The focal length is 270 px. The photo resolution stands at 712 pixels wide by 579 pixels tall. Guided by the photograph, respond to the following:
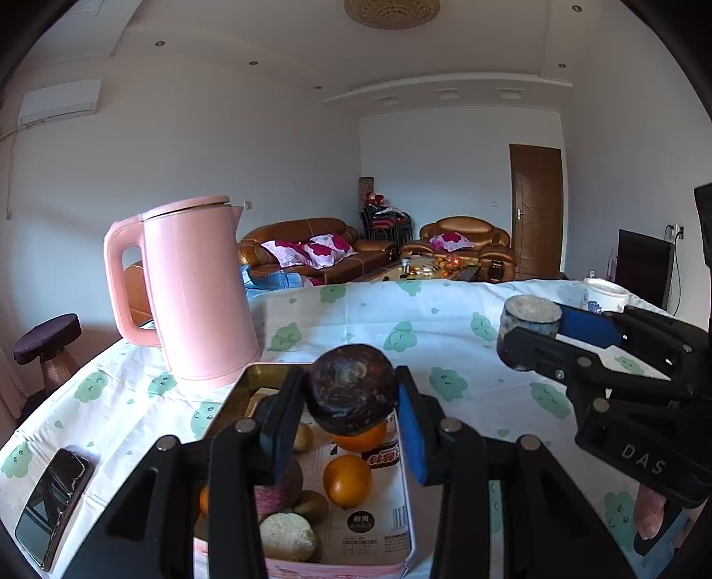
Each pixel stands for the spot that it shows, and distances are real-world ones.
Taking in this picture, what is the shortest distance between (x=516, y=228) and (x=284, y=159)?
3514 millimetres

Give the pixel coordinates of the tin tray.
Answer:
(403, 500)

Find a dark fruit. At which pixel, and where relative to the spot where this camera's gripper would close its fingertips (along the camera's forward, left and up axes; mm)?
[352, 394], offset (-33, -2, 1)

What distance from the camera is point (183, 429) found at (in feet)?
0.74

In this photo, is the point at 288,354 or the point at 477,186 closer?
the point at 288,354

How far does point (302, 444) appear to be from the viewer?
0.681ft

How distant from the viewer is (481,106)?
3107 mm

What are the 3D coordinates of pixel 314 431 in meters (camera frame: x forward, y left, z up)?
(0.234, 0.031, -0.119)

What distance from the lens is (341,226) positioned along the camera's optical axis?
366.9cm

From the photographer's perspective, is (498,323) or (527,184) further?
(527,184)

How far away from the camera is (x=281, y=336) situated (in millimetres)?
415

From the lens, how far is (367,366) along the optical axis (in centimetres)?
10.6

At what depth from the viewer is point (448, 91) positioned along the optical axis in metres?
2.87

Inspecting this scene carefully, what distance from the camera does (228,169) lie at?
7.854ft

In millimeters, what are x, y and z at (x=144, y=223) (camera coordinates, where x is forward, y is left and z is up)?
(238, 234, 93)

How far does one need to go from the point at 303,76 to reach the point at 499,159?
3.09 meters

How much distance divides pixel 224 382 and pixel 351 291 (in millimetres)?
252

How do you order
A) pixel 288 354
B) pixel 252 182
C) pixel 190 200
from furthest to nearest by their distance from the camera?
pixel 252 182 → pixel 288 354 → pixel 190 200

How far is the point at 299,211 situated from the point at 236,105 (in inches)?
64.16
